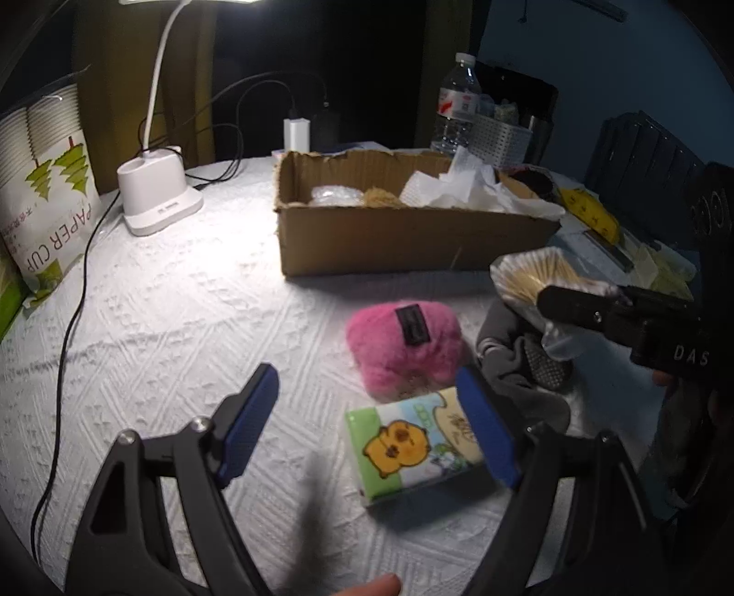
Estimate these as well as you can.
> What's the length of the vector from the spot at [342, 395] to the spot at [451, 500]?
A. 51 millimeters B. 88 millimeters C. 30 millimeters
B
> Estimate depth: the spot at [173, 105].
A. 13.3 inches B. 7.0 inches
A
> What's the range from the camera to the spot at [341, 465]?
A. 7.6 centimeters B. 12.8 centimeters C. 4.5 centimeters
B
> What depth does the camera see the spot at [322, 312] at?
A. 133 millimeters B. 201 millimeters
B
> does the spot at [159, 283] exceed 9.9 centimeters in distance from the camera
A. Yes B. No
A
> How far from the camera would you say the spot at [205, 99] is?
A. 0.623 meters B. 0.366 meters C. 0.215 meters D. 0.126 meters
B
